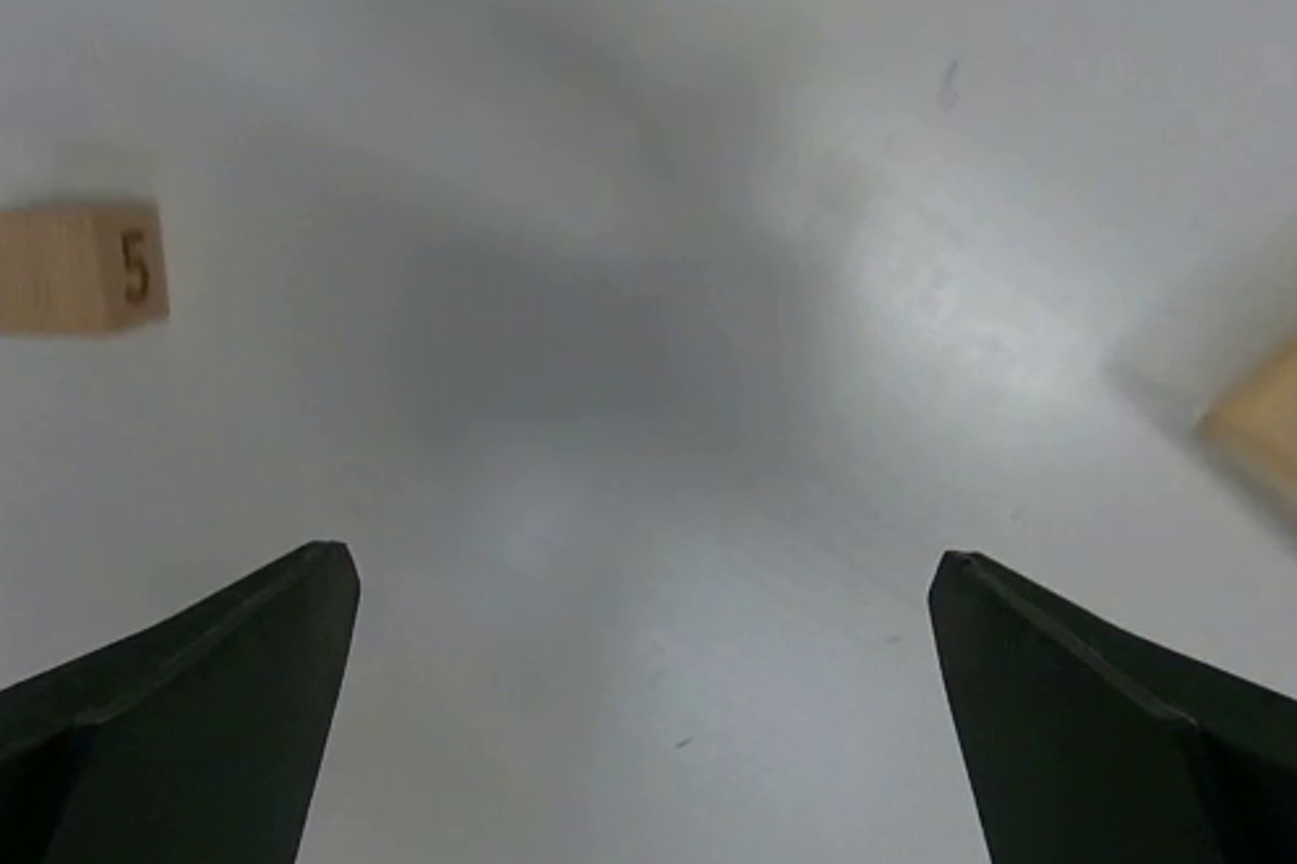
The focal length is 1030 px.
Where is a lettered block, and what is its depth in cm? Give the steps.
Position in the image: (74, 270)
Edge pixels: (70, 203), (75, 334)
Size in the image = √((75 − 70)² + (334 − 203)²) = 131 px
Physical size ≈ 3.1 cm
Distance = focal length × physical size / size in the image = 1030 × 3.1 / 131 = 24.4 cm
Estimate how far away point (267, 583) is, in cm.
12.7
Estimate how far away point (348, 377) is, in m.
0.272
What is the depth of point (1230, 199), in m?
0.249
